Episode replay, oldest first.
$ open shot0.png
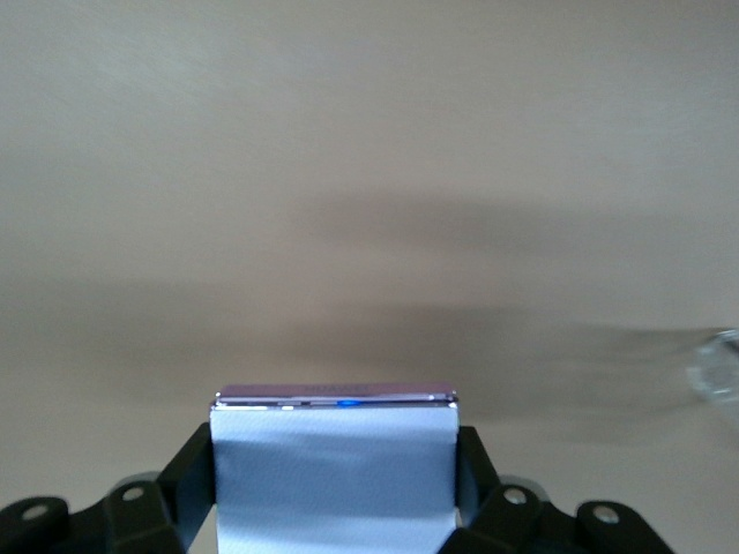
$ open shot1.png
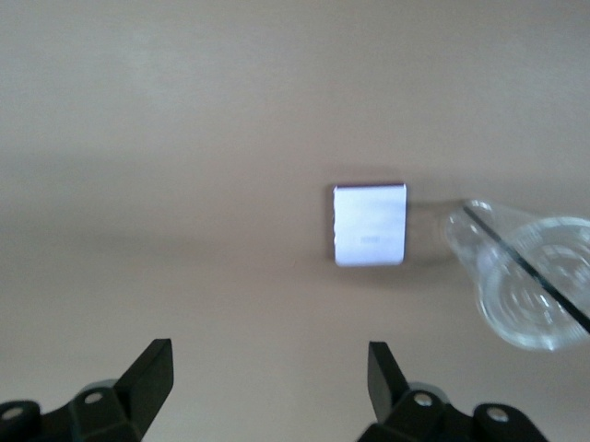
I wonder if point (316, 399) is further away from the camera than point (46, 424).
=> Yes
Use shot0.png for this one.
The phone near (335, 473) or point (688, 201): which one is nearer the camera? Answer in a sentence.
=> That's the phone near (335, 473).
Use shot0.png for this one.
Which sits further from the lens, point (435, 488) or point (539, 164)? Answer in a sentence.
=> Point (539, 164) is more distant.
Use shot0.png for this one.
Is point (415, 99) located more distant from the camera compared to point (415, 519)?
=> Yes
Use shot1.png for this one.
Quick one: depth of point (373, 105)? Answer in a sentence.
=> Point (373, 105) sits about 35.4 cm away.
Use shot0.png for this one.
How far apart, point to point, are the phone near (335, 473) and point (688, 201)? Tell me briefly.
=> Estimated: 31.2 cm.
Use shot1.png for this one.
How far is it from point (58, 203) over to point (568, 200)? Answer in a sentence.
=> It's about 55.6 cm.
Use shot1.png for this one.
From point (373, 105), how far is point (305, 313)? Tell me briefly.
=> Approximately 24.5 cm.
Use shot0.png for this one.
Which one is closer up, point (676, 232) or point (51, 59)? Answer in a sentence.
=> Point (51, 59) is the nearer one.
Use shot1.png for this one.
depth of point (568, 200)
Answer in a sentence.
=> It's about 36.8 cm away.
